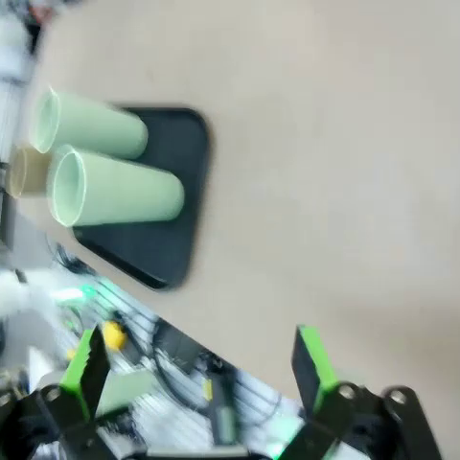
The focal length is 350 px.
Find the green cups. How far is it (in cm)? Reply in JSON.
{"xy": [118, 188], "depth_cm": 38.7}
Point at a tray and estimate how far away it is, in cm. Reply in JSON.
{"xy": [171, 249], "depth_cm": 49.3}
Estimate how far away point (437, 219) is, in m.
0.255
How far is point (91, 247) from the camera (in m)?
0.628
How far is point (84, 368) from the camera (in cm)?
11.2
